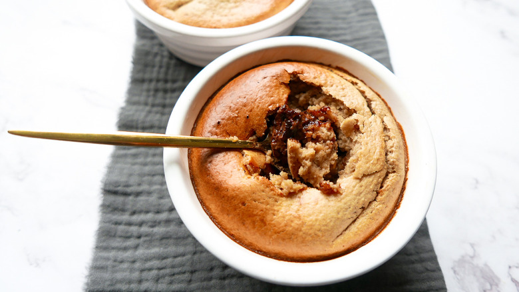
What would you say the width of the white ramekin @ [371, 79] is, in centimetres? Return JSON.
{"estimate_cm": 10.7}
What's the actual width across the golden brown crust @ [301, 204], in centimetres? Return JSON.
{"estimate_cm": 8.3}
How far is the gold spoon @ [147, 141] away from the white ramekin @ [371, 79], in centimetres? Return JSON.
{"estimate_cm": 9.8}
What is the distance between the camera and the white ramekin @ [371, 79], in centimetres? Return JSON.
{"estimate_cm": 22.4}
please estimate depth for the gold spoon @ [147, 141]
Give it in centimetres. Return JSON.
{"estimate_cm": 19.2}
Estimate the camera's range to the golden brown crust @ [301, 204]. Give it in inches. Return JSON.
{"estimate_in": 7.8}
